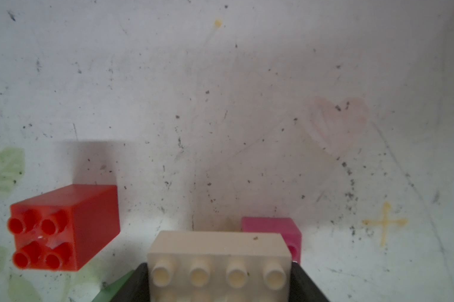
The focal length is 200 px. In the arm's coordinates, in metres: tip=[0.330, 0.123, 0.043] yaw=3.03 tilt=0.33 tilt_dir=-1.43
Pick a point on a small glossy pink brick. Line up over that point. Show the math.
Small glossy pink brick: at (255, 224)
Where the gripper would land: (220, 271)
Offset right in the image ≈ 0.018 m
Offset up in the image ≈ 0.010 m
Image right, in the arm's axes = (cos(yaw), sin(yaw)) = (cos(3.03), sin(3.03)) = (-0.994, 0.111)
Image up, in the arm's axes = (-sin(yaw), cos(yaw)) = (-0.111, -0.994)
Move = offset right × image right + offset up × image up = 0.018 × (-0.994, 0.111) + 0.010 × (-0.111, -0.994) = (-0.019, -0.008) m
Target = tip + move = (0.330, 0.123) + (-0.019, -0.008) = (0.311, 0.115) m
Length of the move = √((-0.019)² + (-0.008)²) = 0.021 m
Lined up to begin with (within 0.02 m)? 0.021 ≥ 0.02, so no
